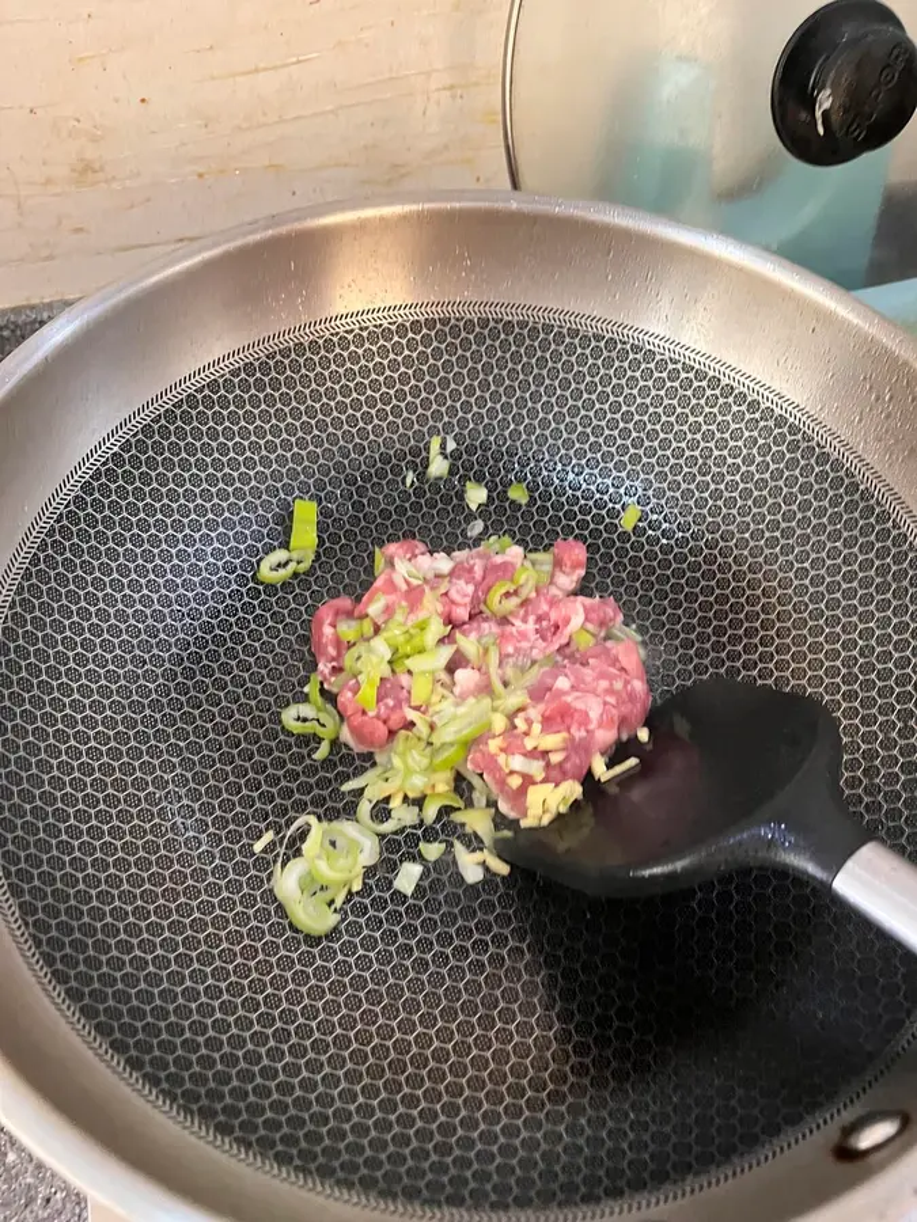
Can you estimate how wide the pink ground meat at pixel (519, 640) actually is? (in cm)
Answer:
approximately 10.3 cm
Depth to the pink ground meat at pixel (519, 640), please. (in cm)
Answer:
approximately 49.9 cm
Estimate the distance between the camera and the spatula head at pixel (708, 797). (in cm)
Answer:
approximately 45.9 cm
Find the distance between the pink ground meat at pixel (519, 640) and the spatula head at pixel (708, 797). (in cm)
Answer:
approximately 7.8 cm
